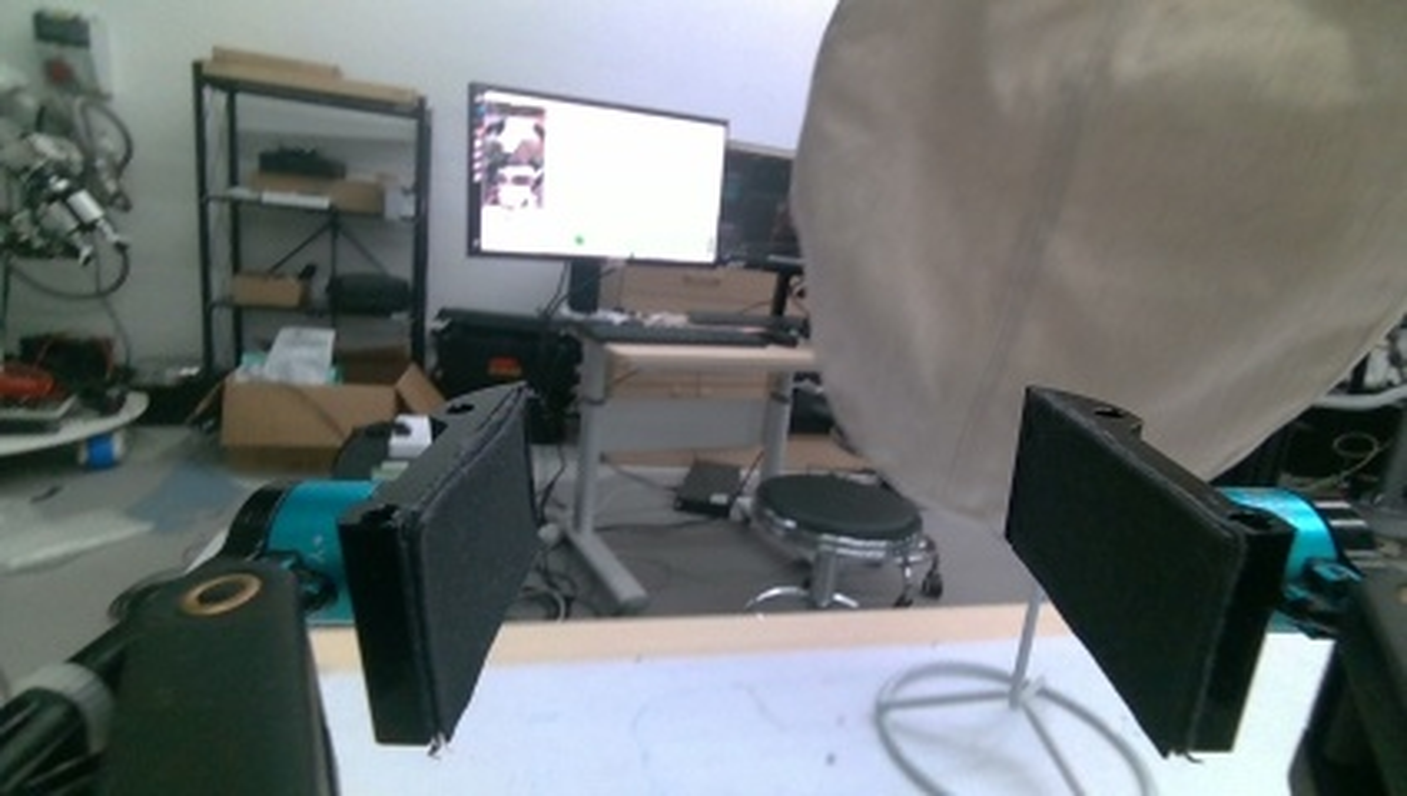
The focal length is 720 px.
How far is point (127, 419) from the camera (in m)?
2.194
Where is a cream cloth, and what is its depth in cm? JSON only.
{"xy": [1100, 184], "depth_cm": 21.6}
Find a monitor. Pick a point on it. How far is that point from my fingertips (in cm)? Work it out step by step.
Where the fingertips would meet: pixel (765, 445), depth ≈ 11.4 cm
Monitor: pixel (592, 174), depth ≈ 165.0 cm
Ahead = object depth - fingertip depth = 165.0 - 11.4 = 153.6 cm
Right of the fingertips ≈ -26.5 cm
Down from the fingertips ≈ -52.0 cm
Straight-line distance = √(ahead² + right² + down²) = √(153.6² + (-26.5)² + (-52.0)²) = 164.3 cm
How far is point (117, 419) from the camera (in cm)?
218.0
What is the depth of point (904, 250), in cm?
25.4
